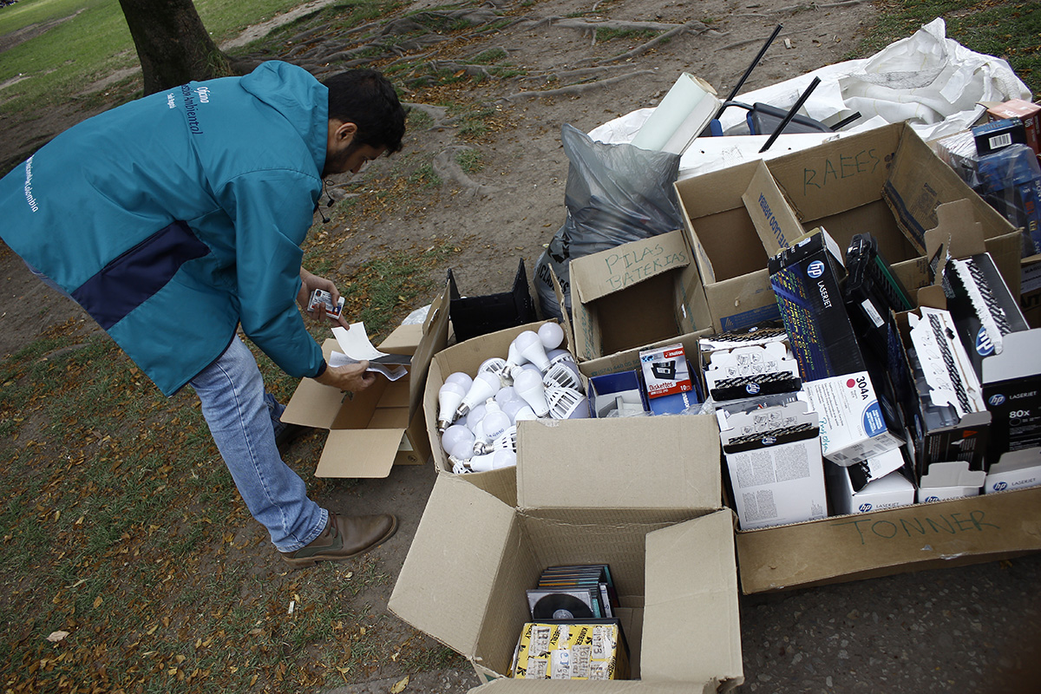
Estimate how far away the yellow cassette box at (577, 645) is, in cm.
157.3
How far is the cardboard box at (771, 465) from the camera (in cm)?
162.1
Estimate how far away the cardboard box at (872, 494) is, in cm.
158.2
